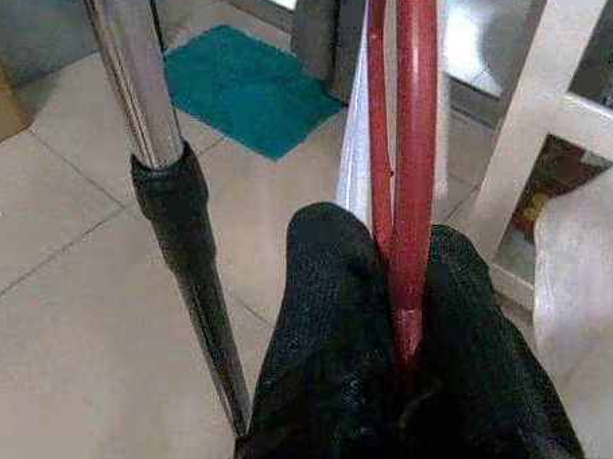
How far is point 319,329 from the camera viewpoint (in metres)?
0.06

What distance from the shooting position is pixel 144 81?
0.614ft

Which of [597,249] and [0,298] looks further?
[0,298]

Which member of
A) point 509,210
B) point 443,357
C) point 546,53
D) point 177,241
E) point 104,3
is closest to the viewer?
point 443,357

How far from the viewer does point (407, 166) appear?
6.2 cm

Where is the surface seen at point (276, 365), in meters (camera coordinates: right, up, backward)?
(-0.003, -0.015, -0.062)

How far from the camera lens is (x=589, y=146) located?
64.9 centimetres

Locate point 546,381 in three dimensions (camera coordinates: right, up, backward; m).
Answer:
(0.028, -0.018, -0.063)

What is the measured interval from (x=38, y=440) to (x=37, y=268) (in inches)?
13.33

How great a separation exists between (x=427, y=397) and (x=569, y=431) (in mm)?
16

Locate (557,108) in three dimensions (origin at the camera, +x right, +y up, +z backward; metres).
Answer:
(0.304, 0.147, -0.638)

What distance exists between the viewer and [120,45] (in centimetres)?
17.3

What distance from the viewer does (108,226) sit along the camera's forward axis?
1.16 metres

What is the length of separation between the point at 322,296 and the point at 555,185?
0.87 metres

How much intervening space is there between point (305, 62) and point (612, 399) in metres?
1.07

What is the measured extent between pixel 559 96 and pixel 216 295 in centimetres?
51.6

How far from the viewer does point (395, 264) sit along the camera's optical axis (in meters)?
0.07

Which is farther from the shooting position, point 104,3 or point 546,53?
point 546,53

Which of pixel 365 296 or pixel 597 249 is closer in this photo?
pixel 365 296

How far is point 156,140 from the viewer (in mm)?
211

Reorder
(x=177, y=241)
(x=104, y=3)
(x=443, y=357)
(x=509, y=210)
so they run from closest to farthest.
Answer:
(x=443, y=357) < (x=104, y=3) < (x=177, y=241) < (x=509, y=210)

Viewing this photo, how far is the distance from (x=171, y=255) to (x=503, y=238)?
78.5 cm

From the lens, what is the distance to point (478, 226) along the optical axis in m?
0.86
